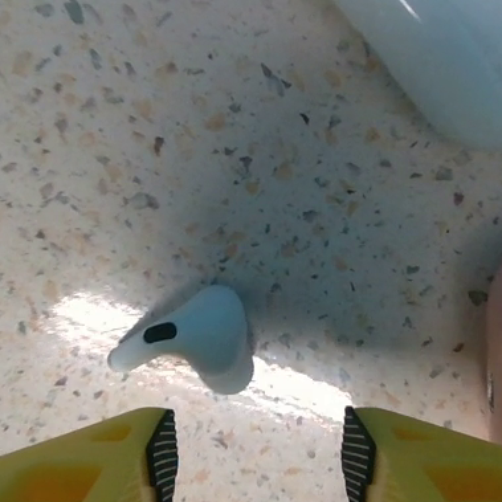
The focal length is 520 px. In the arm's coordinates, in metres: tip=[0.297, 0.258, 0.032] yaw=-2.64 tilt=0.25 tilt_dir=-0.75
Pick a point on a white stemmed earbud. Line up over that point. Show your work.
White stemmed earbud: pixel (205, 331)
Where the gripper would land: (266, 377)
Offset right in the picture ≈ -0.011 m
Offset up in the picture ≈ 0.015 m
Picture right, in the arm's axes = (cos(yaw), sin(yaw)) = (cos(-2.64), sin(-2.64)) = (-0.877, -0.481)
Picture up, in the arm's axes = (-sin(yaw), cos(yaw)) = (0.481, -0.877)
Move = offset right · picture right + offset up · picture up = -0.011 · (-0.877, -0.481) + 0.015 · (0.481, -0.877) = (0.017, -0.008) m
New position = tip + move = (0.297, 0.258) + (0.017, -0.008) = (0.314, 0.250) m
Length of the move = √(0.017² + (-0.008)²) = 0.019 m
Already lined up (within 0.02 m)? 0.019 < 0.02, so yes
